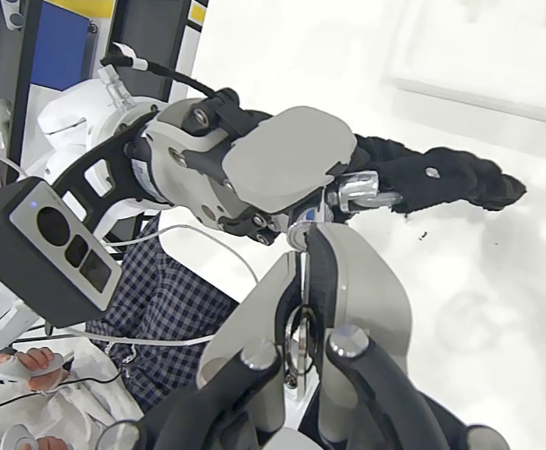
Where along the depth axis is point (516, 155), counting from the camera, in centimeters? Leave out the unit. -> 36.0
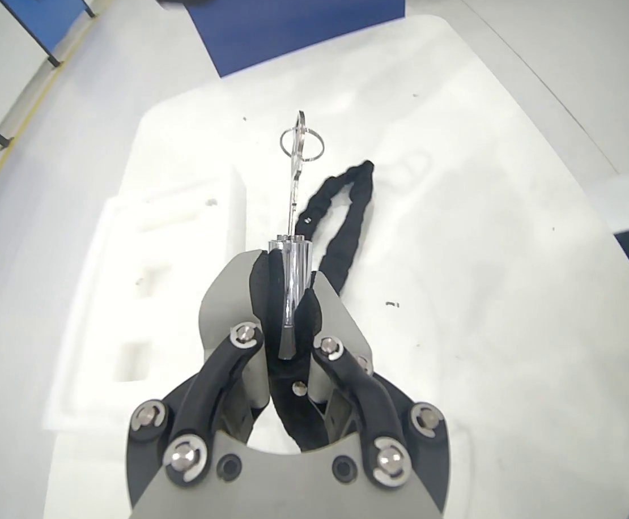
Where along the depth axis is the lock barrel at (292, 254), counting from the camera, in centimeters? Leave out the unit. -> 11.0
